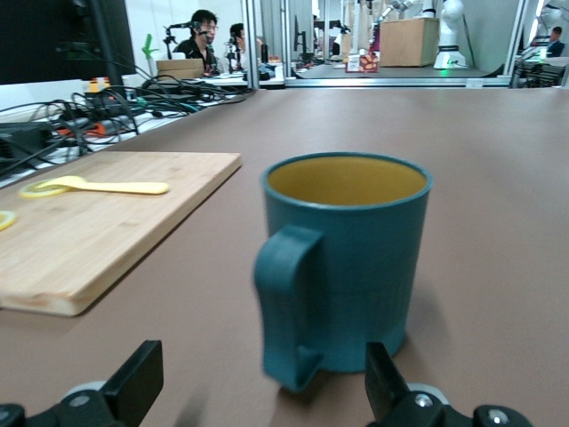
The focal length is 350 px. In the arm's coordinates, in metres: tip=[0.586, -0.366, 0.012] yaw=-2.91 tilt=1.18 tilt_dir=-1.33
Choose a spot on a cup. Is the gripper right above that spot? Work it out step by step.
Cup: pixel (356, 258)
Spot straight below the gripper: (269, 376)
Gap right in the picture ≈ 0.041 m
Gap up in the picture ≈ 0.002 m
Picture right, in the arm's axes = (cos(yaw), sin(yaw)) = (cos(-2.91), sin(-2.91)) = (-0.973, -0.230)
Picture up, in the arm's axes = (-sin(yaw), cos(yaw)) = (0.230, -0.973)
Move = gap right * picture right + gap up * picture up = 0.041 * (-0.973, -0.230) + 0.002 * (0.230, -0.973) = (-0.039, -0.011) m
New position = tip + move = (0.586, -0.366) + (-0.039, -0.011) = (0.547, -0.377) m
Distance to move = sqrt((-0.039)^2 + (-0.011)^2) = 0.041 m
Lined up (within 0.02 m)? 0.041 >= 0.02, so no
